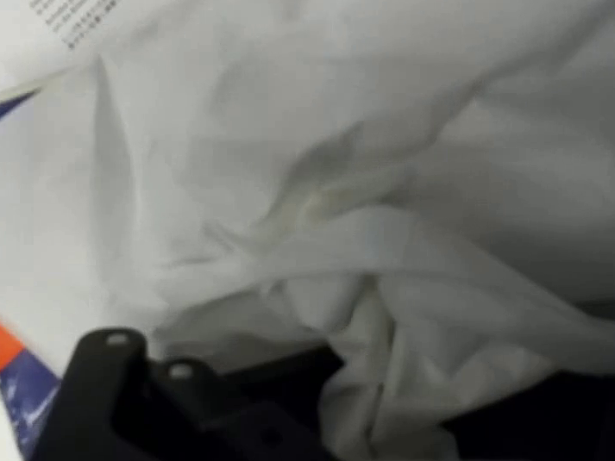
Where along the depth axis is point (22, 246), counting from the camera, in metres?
About 0.144 m

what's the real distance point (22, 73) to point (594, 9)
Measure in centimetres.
About 15.4 cm

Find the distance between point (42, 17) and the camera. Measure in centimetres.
About 18.8 cm

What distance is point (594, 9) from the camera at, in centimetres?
About 13.2 cm

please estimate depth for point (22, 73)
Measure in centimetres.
About 18.9 cm

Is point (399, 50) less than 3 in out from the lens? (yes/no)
No

